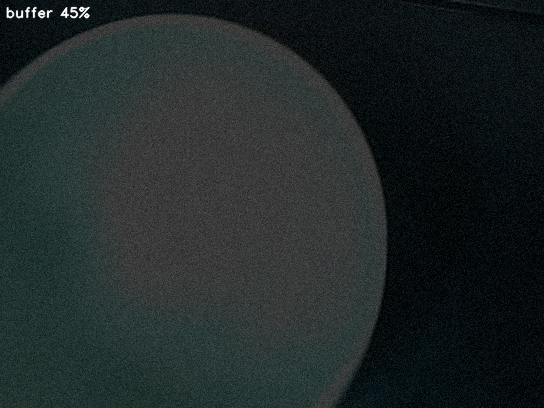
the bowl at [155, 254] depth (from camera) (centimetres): 26.3
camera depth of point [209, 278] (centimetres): 25.8
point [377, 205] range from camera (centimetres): 19.5
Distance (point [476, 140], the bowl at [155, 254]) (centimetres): 10.2
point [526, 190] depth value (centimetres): 24.1
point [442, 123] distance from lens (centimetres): 25.1
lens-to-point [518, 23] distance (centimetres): 25.1
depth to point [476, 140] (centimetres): 24.7
